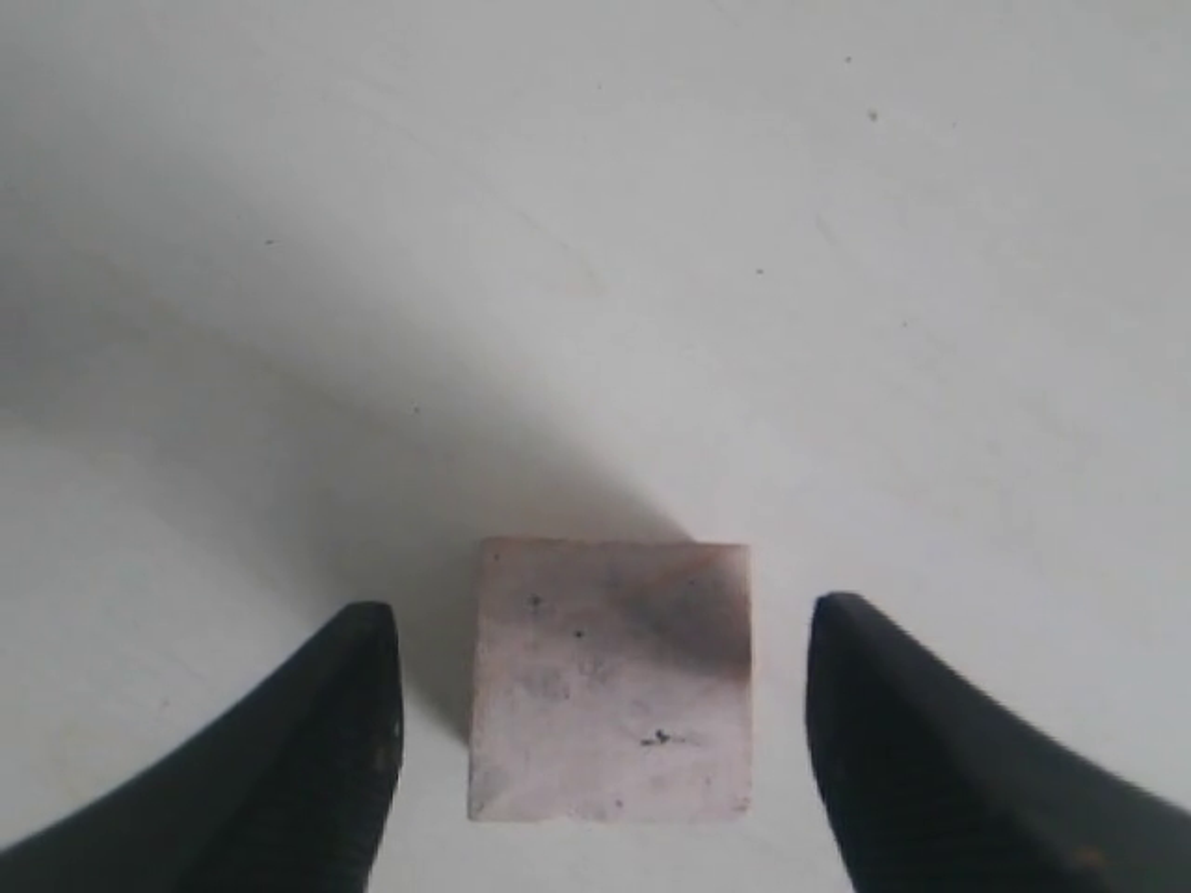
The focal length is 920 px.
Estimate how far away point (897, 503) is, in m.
0.18
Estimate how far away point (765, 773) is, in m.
0.17
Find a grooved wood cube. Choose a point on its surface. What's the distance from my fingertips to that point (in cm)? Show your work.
Where the fingertips would meet: pixel (604, 668), depth ≈ 12.0 cm
Grooved wood cube: pixel (615, 652), depth ≈ 13.2 cm
Ahead = object depth − fingertip depth = 13.2 − 12.0 = 1.2 cm
Right of the fingertips ≈ 0.2 cm
Down from the fingertips ≈ 0.1 cm
Total distance = √(ahead² + right² + down²) = √(1.2² + 0.2² + 0.1²) = 1.2 cm
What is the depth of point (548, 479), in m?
0.18
